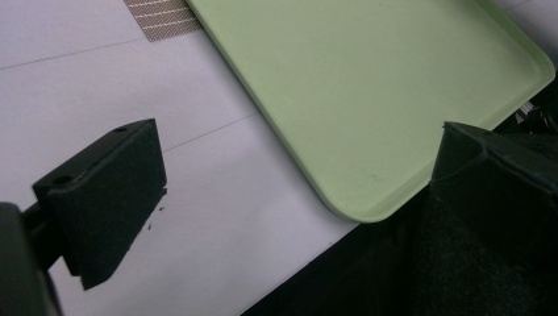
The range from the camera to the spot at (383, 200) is 20.9 cm.
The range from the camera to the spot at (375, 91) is 25.6 cm.
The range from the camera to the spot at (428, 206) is 26.1 cm.
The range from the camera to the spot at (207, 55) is 22.4 cm.
